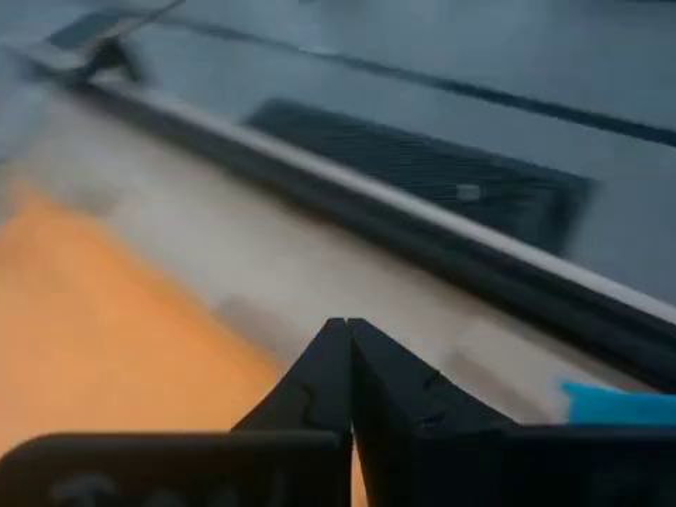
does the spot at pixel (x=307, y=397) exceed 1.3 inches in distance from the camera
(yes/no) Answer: yes
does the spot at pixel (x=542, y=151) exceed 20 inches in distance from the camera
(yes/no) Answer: yes
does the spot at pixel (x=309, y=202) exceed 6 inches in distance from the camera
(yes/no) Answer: yes
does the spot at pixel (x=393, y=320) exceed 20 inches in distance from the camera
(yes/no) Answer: no
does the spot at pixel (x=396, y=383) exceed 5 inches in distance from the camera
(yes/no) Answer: no
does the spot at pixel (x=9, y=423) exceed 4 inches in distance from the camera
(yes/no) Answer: yes
